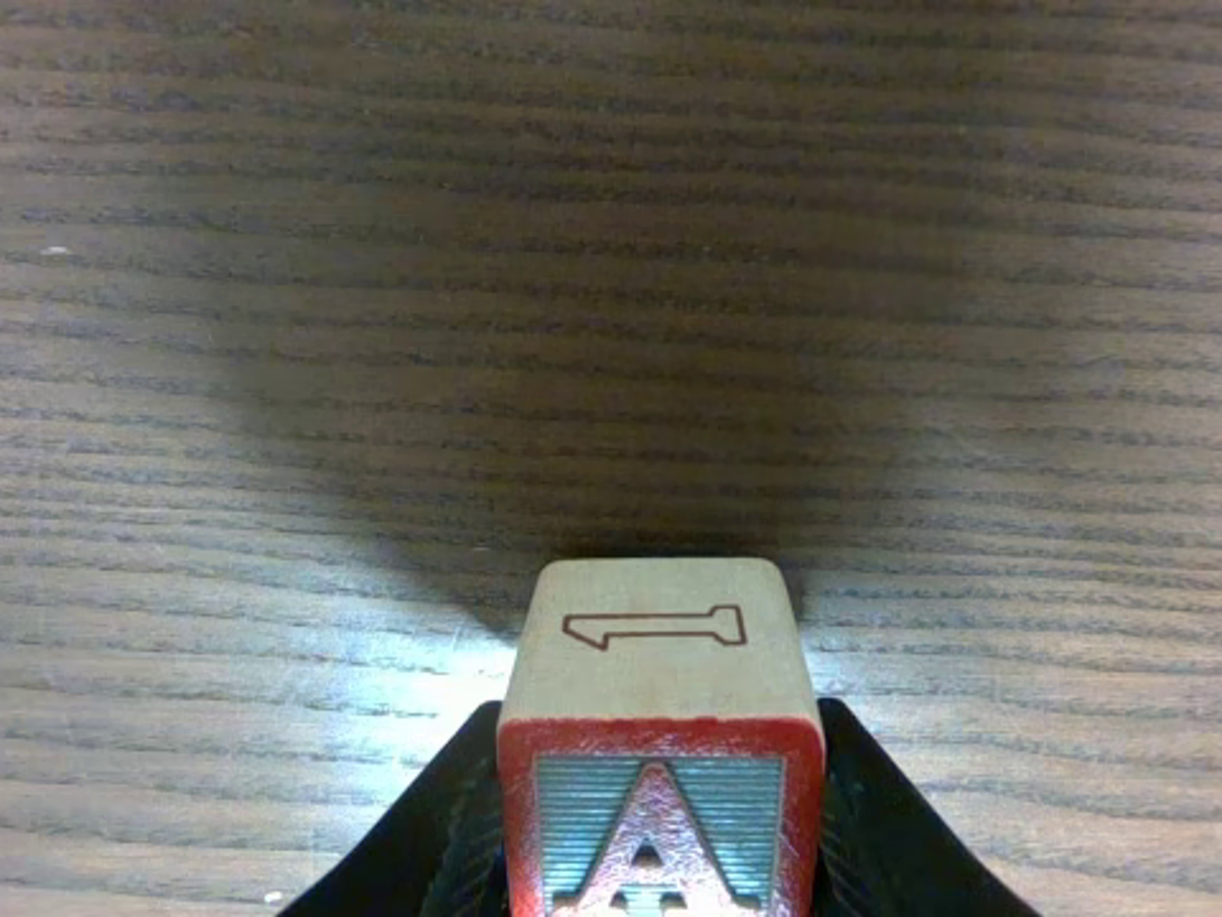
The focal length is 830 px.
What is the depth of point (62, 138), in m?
0.09
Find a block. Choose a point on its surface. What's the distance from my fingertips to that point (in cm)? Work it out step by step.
Where the fingertips would meet: pixel (633, 753), depth ~ 9.5 cm
Block: pixel (663, 729), depth ~ 7.3 cm
Forward = object depth - fingertip depth = 7.3 - 9.5 = -2.2 cm
Right of the fingertips ~ 0.3 cm
Down from the fingertips ~ -1.0 cm
Total distance = sqrt(forward**2 + right**2 + down**2) = sqrt((-2.2)**2 + 0.3**2 + (-1.0)**2) = 2.4 cm
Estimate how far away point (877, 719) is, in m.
0.11
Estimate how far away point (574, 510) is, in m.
0.10
